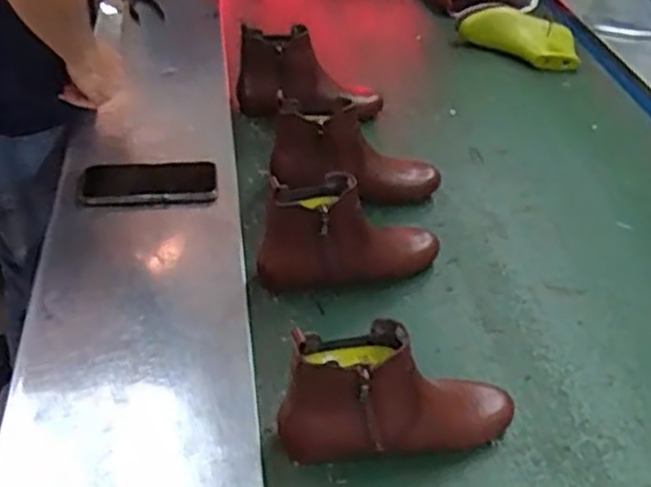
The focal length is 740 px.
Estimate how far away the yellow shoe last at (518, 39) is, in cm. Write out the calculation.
Edge pixels: (459, 20), (580, 62)
Actual span ≈ 24.5 cm
Span in the image = √((580 − 459)² + (62 − 20)²) = 128 px
Depth = focal length × actual span / span in the image = 740 × 24.5 / 128 = 141.6 cm
